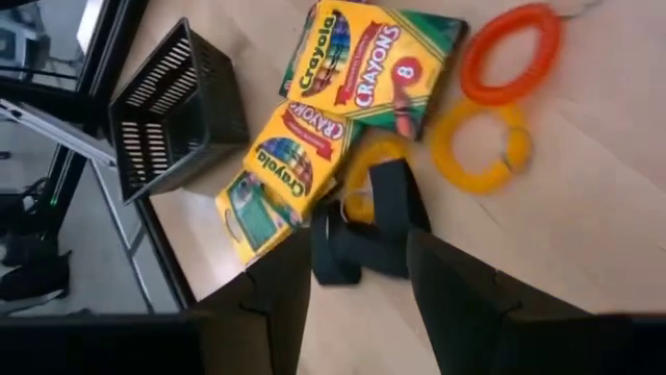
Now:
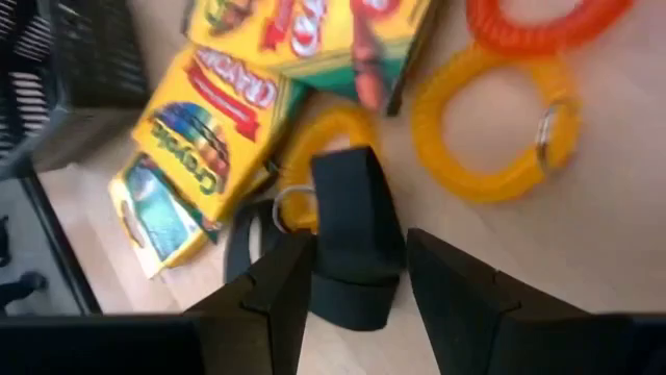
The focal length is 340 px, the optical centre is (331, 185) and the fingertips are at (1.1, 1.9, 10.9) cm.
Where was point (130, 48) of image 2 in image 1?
[237, 104]
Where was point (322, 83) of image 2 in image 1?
[374, 123]
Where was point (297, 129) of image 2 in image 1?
[356, 153]
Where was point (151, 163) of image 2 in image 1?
[253, 179]
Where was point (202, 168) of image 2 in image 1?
[293, 179]
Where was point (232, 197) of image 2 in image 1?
[314, 197]
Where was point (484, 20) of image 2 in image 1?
[469, 86]
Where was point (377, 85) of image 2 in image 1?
[408, 123]
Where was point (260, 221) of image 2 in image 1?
[328, 216]
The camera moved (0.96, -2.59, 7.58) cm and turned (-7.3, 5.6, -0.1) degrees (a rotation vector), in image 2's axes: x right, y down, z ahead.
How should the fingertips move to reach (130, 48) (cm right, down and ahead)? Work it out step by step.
Match in image 1: (237, 104)
Lens distortion: small
Corrected for the turn = (237, 104) rotated by (7.3, -5.6, 0.1) degrees = (196, 53)
Shift in x = 196 - 130 = 66 px
Pixels from centre = 196 - 331 = -135 px
Depth = (focal length × move right - pixels from centre × move ahead) / shift = (340 × 0.96 - (-135) × 7.58) / 66 = (326.4 - (-1023.3)) / 66 = 1349.7 / 66 = 20.4 cm
Right of the camera ≈ -12.2 cm
Down from the camera ≈ -8.4 cm
From the fingertips = (right, down, depth) - fingertips = (-12.2, -8.4, 20.4) - (1.1, 1.9, 10.9) = (-13.3, -10.3, 9.5) cm
Between the fingers? no
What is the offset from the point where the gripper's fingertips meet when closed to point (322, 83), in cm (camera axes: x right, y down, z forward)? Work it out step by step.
Match in image 1: (374, 123)
Lens distortion: small
Corrected for the turn = (374, 123) rotated by (7.3, -5.6, 0.1) degrees = (341, 78)
Shift in x = 341 - 322 = 19 px
Pixels from centre = 341 - 331 = 10 px
Depth = (focal length × move right - pixels from centre × move ahead) / shift = (340 × 0.96 - 10 × 7.58) / 19 = (326.4 - 75.8) / 19 = 250.6 / 19 = 13.2 cm
Right of the camera = (x - centre x) × depth / focal length = (322 - 331) × 13.2 / 340 = -0.3 cm
Down from the camera = (y - centre y) × depth / focal length = (83 - 185) × 13.2 / 340 = -4.0 cm
From the fingertips = (right, down, depth) - fingertips = (-0.3, -4.0, 13.2) - (1.1, 1.9, 10.9) = (-1.4, -5.9, 2.3) cm
Between the fingers? no
